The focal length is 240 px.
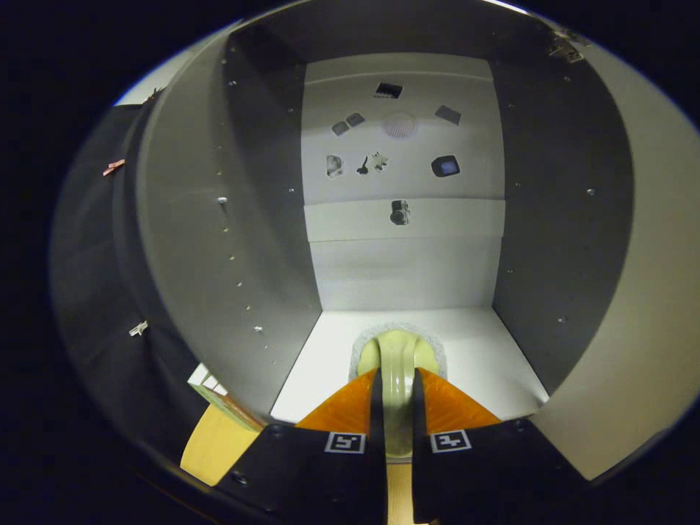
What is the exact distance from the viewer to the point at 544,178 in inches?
8.06

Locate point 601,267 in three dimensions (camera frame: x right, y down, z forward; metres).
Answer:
(0.215, 0.001, 0.120)

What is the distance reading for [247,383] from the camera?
214 millimetres

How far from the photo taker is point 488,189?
0.343 m

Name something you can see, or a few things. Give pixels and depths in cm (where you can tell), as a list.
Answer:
- cabinet door [655,277]
- open cabinet [400,255]: 41.7 cm

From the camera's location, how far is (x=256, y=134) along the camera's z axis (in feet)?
0.828

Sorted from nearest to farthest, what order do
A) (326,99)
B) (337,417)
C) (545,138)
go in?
(337,417) < (545,138) < (326,99)

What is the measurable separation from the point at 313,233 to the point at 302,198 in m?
0.075

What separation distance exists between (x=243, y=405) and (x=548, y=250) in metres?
0.410

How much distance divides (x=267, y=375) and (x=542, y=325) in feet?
1.187

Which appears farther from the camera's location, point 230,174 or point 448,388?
point 230,174

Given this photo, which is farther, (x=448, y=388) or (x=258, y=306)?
(x=258, y=306)

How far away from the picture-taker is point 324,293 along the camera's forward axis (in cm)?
47.2

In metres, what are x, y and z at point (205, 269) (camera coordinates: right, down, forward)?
(-0.136, 0.005, 0.193)

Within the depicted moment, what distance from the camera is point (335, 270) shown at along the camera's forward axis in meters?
0.450

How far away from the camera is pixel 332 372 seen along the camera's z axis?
30.2 centimetres

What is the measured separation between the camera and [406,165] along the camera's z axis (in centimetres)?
36.4

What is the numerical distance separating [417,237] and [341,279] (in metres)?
0.168
